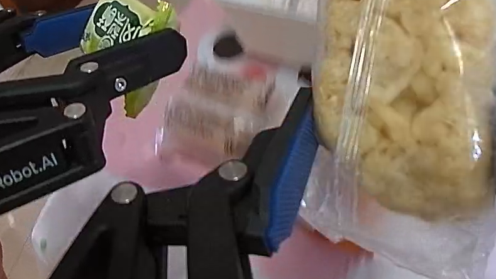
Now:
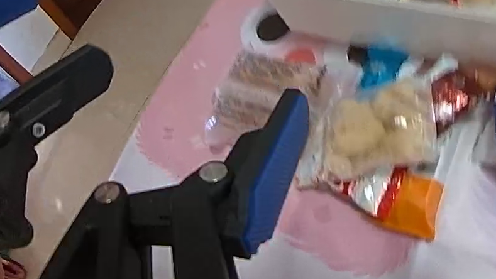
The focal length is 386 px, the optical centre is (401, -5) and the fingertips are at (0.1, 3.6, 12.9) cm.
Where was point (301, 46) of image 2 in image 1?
[254, 64]
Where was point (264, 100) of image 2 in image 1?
[214, 113]
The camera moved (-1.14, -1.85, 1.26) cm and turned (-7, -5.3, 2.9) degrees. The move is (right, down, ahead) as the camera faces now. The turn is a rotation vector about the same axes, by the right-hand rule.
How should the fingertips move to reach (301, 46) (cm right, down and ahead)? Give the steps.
Same point in image 1: (254, 64)
Lens distortion: too large to triangulate
Depth ≈ 35.8 cm
Right of the camera ≈ -9.5 cm
Down from the camera ≈ 4.9 cm
Offset = (right, down, depth) − fingertips = (-9.5, 4.9, 35.8) − (0.1, 3.6, 12.9) = (-9.6, 1.3, 22.9) cm
Between the fingers? no
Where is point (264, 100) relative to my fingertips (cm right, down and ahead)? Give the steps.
Same point in image 1: (214, 113)
Lens distortion: too large to triangulate
Depth ≈ 27.6 cm
Right of the camera ≈ -10.5 cm
Down from the camera ≈ 8.1 cm
Offset = (right, down, depth) − fingertips = (-10.5, 8.1, 27.6) − (0.1, 3.6, 12.9) = (-10.6, 4.5, 14.7) cm
Between the fingers? no
